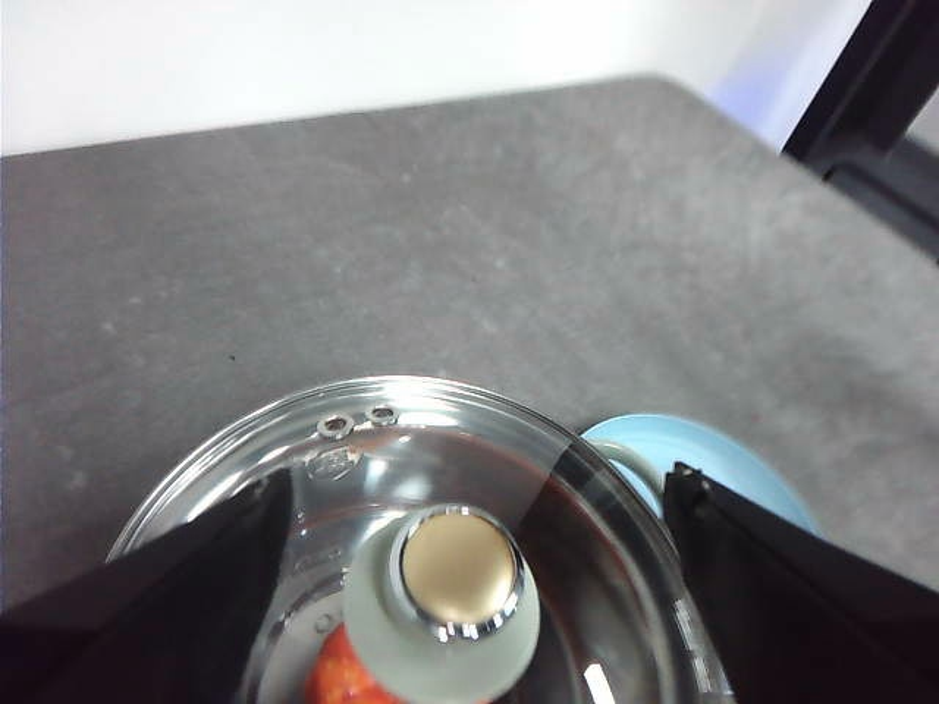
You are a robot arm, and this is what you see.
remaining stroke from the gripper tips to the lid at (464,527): 8.1 centimetres
